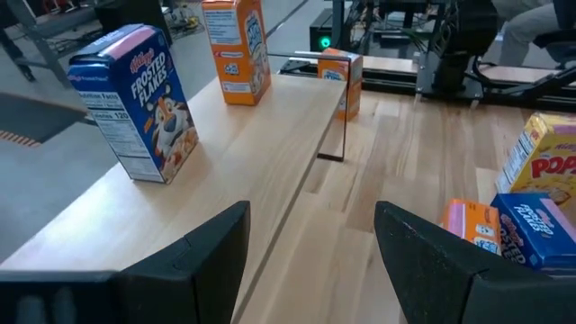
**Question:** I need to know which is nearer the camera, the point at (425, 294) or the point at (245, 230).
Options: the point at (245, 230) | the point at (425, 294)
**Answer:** the point at (425, 294)

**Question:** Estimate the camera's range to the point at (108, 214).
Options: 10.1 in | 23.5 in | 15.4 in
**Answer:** 10.1 in

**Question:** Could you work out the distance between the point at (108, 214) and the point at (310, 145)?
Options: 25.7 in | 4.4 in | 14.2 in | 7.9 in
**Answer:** 7.9 in

